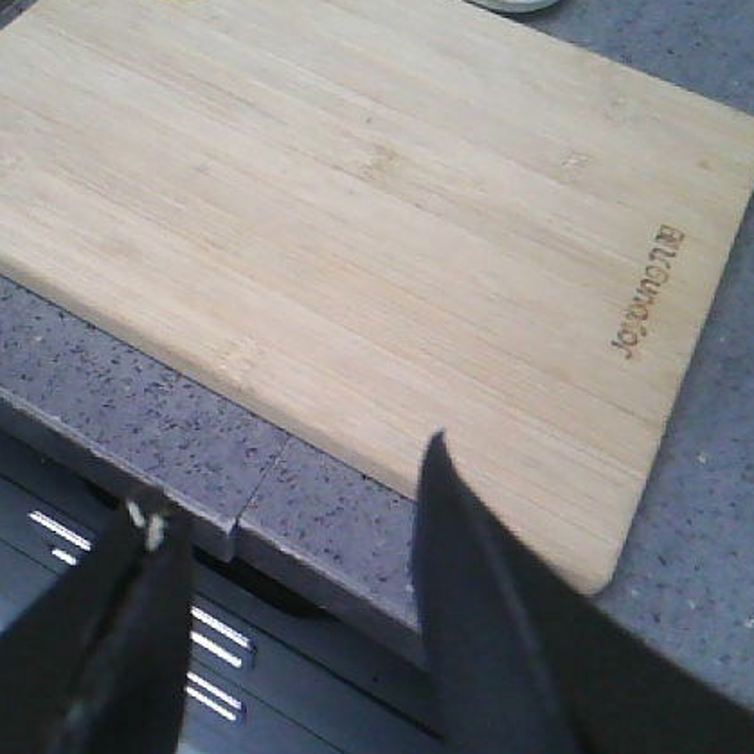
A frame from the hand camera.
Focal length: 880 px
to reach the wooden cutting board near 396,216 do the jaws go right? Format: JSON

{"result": true}

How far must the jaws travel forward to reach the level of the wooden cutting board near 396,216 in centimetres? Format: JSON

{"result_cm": 25.4}

